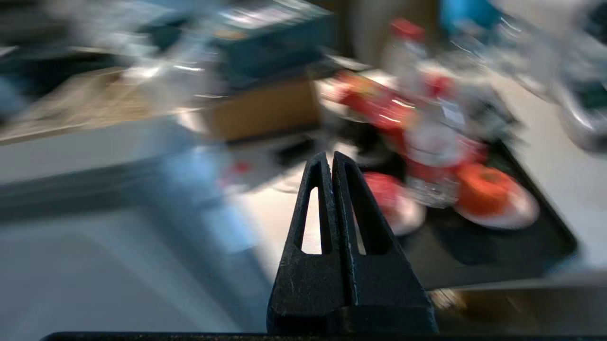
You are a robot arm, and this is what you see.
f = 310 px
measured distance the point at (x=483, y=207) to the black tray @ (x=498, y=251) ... 7 cm.
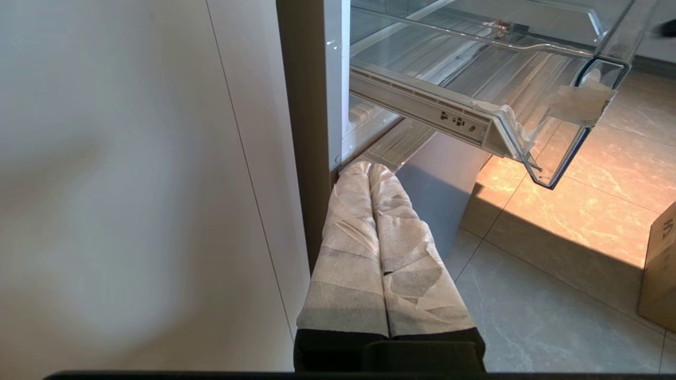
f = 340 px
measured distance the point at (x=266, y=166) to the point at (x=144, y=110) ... 15 cm.
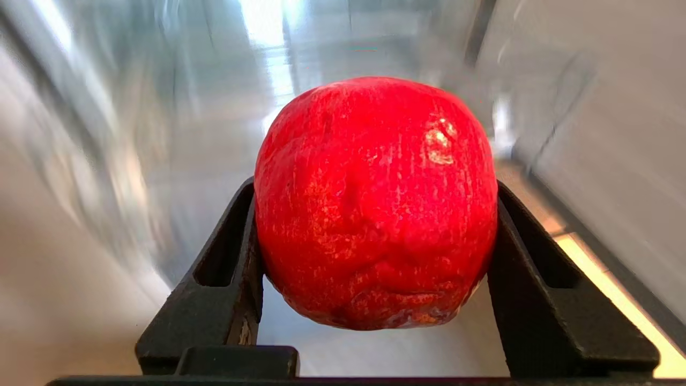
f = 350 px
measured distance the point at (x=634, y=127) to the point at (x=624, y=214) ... 8 cm.
